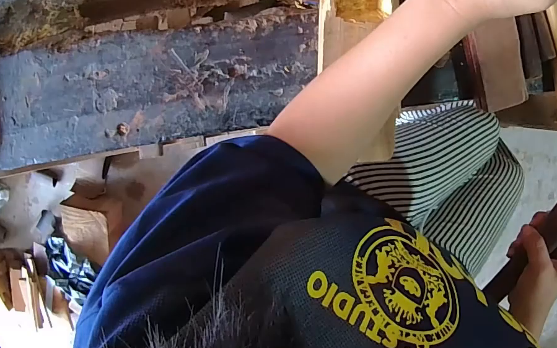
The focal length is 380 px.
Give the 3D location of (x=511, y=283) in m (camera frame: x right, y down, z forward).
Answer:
(0.256, 0.132, 0.361)

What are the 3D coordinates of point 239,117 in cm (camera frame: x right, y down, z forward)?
(-4.7, -6.6, 44.9)

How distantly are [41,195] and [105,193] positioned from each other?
261 millimetres

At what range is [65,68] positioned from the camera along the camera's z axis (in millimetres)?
430

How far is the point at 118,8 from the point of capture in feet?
1.876

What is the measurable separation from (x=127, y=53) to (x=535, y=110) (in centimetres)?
81.2

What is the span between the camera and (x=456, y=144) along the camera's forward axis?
0.565 m

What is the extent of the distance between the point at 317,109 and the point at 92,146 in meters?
0.315

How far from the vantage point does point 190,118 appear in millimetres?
448

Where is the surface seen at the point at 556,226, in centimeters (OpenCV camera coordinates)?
(27.6, 6.0, 30.7)

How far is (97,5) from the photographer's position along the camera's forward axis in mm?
550

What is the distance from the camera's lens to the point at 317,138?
12.32 inches

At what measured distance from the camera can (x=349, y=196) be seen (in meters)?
0.452

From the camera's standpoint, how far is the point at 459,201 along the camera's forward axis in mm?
581

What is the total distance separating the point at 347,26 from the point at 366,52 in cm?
11.3

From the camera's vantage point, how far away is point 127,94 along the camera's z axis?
0.439 meters
